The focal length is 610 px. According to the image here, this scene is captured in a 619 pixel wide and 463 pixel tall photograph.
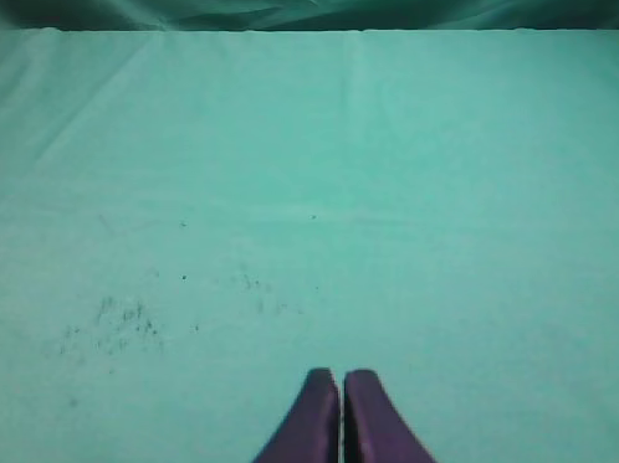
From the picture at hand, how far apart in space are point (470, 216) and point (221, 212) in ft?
0.539

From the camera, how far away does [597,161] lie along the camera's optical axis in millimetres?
424

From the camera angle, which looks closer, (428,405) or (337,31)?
(428,405)

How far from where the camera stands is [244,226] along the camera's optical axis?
1.308 ft

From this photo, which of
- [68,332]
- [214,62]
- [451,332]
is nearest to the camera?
[451,332]

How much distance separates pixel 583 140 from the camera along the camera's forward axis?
0.448 metres

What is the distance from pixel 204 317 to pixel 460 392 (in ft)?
0.463

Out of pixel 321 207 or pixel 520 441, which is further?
pixel 321 207

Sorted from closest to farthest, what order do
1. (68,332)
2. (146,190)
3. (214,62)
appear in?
(68,332), (146,190), (214,62)

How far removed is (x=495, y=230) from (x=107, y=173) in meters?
0.284

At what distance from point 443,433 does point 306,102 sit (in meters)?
0.343

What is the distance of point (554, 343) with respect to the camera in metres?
0.300

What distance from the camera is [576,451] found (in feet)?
0.829

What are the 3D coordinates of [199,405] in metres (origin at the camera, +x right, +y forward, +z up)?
(-0.051, 0.289, -0.081)

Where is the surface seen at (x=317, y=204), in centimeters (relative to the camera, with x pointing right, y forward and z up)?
(0.6, 41.2, 1.9)

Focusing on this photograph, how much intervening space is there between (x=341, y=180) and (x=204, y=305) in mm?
144

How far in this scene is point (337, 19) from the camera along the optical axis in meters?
0.693

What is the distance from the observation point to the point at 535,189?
40.5 cm

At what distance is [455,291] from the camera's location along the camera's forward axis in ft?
1.098

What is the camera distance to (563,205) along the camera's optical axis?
389mm

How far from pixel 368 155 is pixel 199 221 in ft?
0.447

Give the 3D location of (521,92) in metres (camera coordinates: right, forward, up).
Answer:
(0.182, 0.518, 0.120)
